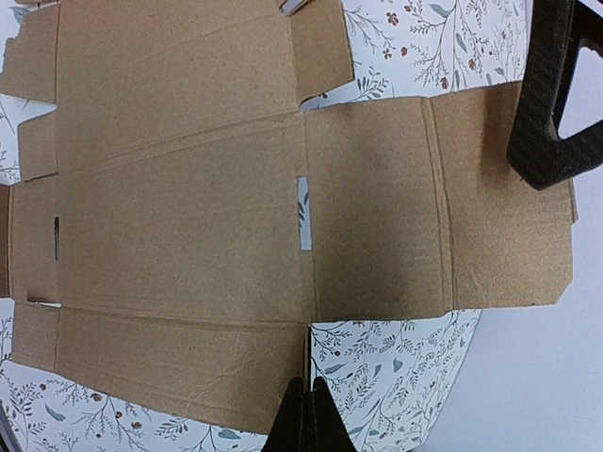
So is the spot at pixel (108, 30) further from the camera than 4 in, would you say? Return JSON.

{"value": true}

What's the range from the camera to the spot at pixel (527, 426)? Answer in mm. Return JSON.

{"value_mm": 382}

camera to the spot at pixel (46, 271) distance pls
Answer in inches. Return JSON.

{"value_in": 6.7}

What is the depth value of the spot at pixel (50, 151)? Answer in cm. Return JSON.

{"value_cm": 17.1}

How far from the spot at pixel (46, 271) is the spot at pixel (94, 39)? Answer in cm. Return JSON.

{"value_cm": 15.7}

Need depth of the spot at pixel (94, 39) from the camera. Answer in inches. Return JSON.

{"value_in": 5.9}

